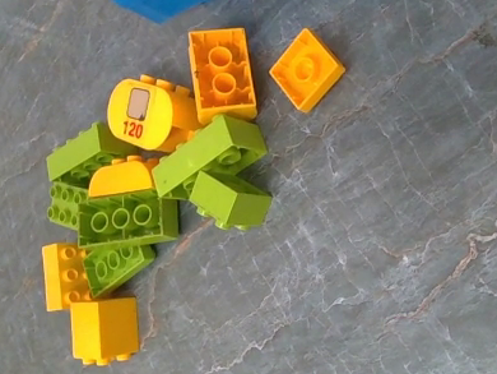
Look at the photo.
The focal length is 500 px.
**The gripper's maximum opening is 17 millimetres. Is the orange lego near column 306, row 72 too wide to go between the fingers?
Options: Yes | No**
Yes

**Which direction in the image, down or up, should the orange lego near column 306, row 72 be moved toward the olive-green lego near column 74, row 161?
Options: up | down**
down

**Horizontally in the photo, is the path from the olive-green lego near column 74, row 161 to the green lego near column 230, row 144 to the right or to the left?
Options: right | left**
right

